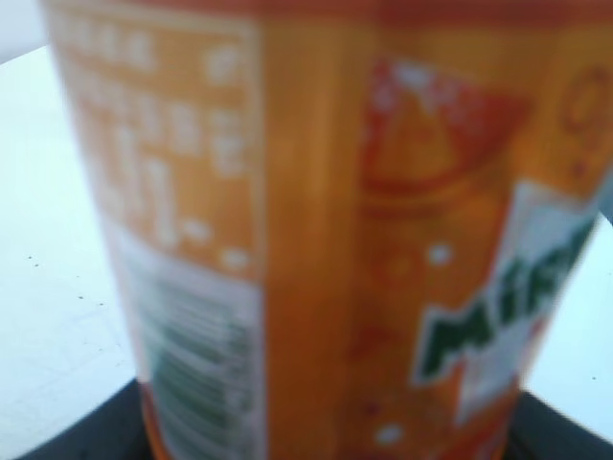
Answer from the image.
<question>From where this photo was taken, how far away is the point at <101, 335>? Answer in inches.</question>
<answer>Roughly 8.6 in.</answer>
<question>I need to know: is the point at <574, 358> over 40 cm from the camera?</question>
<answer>no</answer>
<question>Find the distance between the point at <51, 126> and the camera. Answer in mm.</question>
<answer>It's roughly 412 mm from the lens.</answer>
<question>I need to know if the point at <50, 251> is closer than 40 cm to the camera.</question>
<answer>yes</answer>
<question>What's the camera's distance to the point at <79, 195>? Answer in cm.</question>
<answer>Looks like 32.1 cm.</answer>
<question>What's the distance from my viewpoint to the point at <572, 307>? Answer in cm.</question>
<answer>The point at <572, 307> sits about 25.4 cm away.</answer>
